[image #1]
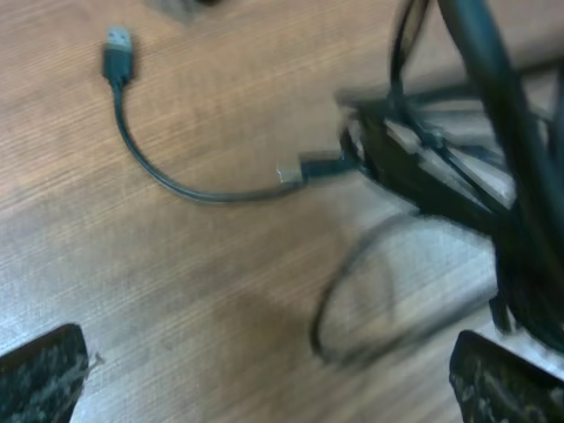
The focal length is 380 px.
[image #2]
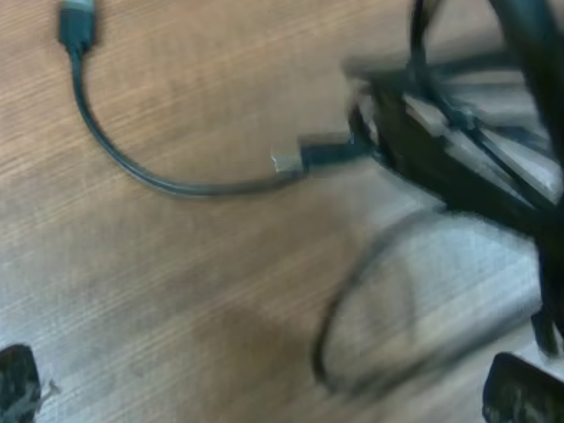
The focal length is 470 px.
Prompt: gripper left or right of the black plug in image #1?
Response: right

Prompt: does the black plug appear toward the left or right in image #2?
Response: left

